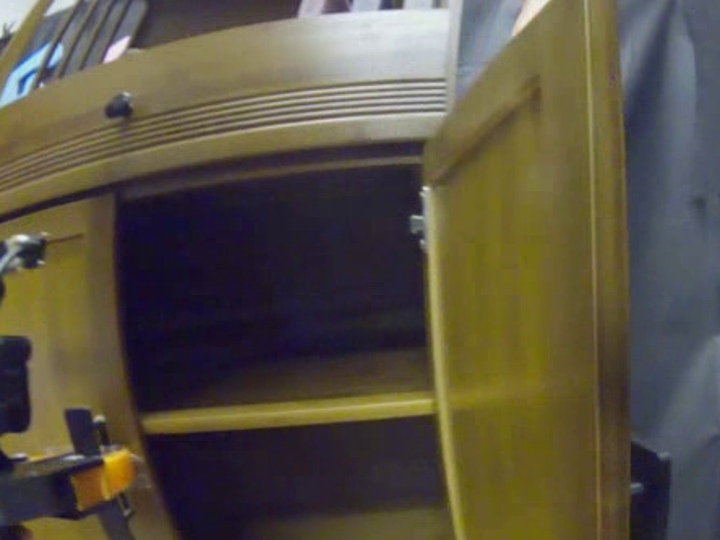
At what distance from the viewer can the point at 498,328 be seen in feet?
0.693

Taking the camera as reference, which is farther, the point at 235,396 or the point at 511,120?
the point at 235,396

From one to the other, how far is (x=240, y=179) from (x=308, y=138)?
67mm

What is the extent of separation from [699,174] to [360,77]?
0.837 m

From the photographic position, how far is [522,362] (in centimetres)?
17.8

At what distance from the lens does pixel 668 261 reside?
3.054ft

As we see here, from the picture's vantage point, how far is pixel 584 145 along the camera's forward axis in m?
0.117

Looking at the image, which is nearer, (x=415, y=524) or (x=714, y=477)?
(x=415, y=524)

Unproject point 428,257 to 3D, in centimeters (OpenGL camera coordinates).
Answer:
(5.0, 1.0, -37.6)

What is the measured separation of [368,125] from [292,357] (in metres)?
0.374

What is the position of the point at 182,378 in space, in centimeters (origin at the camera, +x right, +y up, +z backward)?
(-22.0, -12.7, -58.7)

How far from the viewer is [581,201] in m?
0.119

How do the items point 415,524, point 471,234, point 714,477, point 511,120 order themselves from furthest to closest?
point 714,477, point 415,524, point 471,234, point 511,120

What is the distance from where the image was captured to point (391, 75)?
0.403 metres

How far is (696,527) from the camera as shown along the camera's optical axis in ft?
2.775

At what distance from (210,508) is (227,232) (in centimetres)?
48.3

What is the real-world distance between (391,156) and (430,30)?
0.449 ft

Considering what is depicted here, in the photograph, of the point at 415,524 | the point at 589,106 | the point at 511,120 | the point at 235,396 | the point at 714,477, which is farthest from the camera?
the point at 714,477

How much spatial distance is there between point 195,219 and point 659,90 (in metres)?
0.972

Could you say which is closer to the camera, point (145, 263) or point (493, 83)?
point (493, 83)

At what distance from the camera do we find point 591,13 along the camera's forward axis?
11.8 cm

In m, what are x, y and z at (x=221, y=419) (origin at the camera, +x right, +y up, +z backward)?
(-0.126, -0.131, -0.420)

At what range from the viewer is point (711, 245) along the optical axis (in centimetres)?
90.1
